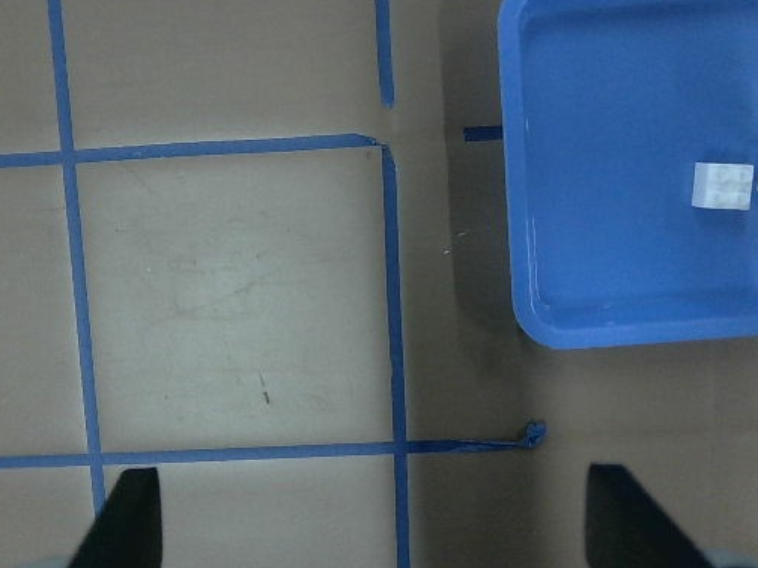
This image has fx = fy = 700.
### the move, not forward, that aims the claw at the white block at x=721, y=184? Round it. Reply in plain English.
Centering the claw on the white block at x=721, y=184 means moving it 0.27 meters to the right and 0.05 meters up.

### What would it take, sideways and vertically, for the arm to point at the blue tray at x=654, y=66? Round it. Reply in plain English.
To face the blue tray at x=654, y=66 head-on, the hand should translate 0.23 meters to the right and 0.13 meters up.

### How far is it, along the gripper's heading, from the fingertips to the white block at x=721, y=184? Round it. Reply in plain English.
The fingertips would draw even with the white block at x=721, y=184 after a forward move of 0.34 meters.

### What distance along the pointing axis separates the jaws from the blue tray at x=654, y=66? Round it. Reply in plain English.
Along where the gripper points, the separation between its tips and the blue tray at x=654, y=66 is 0.36 meters.

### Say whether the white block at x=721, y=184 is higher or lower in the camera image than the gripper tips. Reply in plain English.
In the camera image, the white block at x=721, y=184 appears higher than the gripper tips.

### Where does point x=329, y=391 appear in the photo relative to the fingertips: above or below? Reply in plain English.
In the photo, point x=329, y=391 is above the fingertips.

